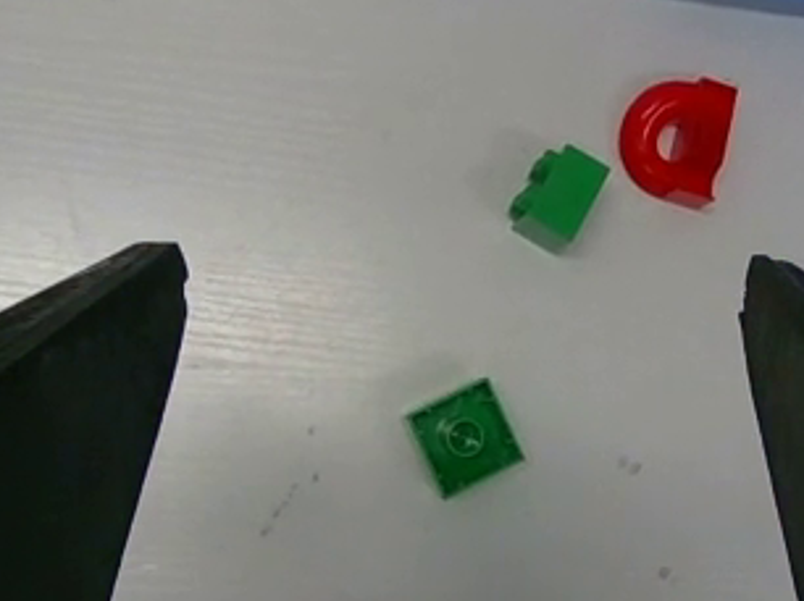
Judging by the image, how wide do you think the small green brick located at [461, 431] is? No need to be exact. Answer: 3 cm
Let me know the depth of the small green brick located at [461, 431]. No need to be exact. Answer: 36 cm
